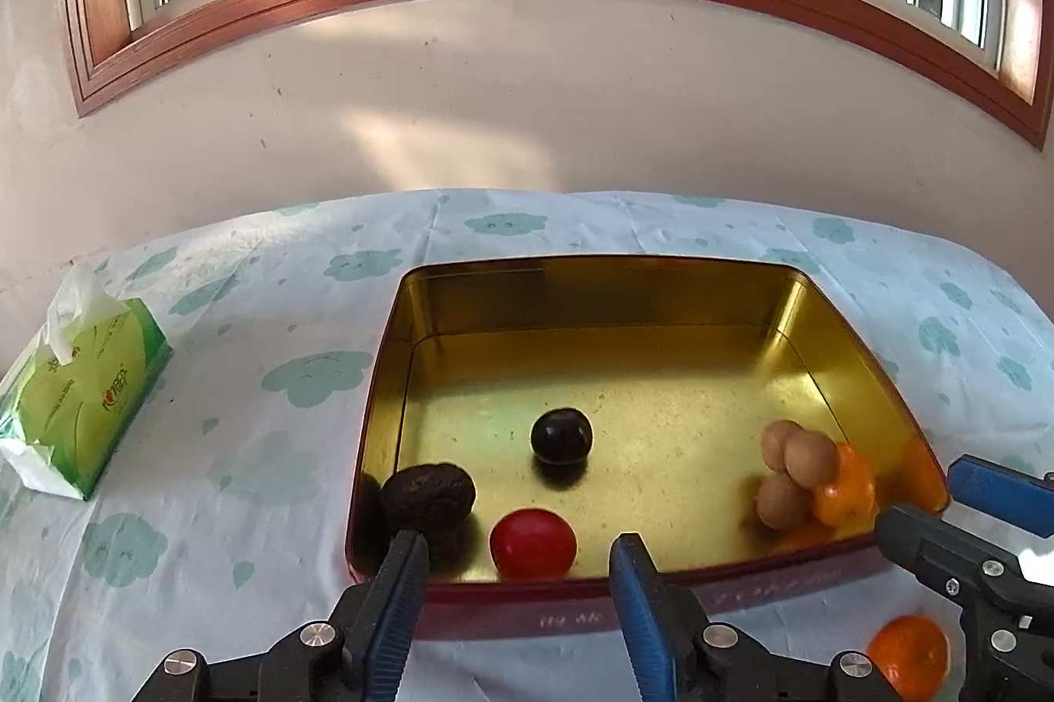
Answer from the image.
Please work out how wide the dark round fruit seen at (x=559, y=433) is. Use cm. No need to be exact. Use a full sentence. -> In reality, the dark round fruit seen at (x=559, y=433) is 3cm wide.
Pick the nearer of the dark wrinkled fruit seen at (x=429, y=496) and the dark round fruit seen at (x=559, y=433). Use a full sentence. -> Comparing the dark wrinkled fruit seen at (x=429, y=496) with the dark round fruit seen at (x=559, y=433), the nearer to the camera is the dark wrinkled fruit.
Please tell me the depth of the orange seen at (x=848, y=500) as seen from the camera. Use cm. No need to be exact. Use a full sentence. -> The distance between the lens and the orange seen at (x=848, y=500) is 17cm.
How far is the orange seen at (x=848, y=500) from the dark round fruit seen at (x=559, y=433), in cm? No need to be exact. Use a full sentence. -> The orange seen at (x=848, y=500) and the dark round fruit seen at (x=559, y=433) are 13cm apart.
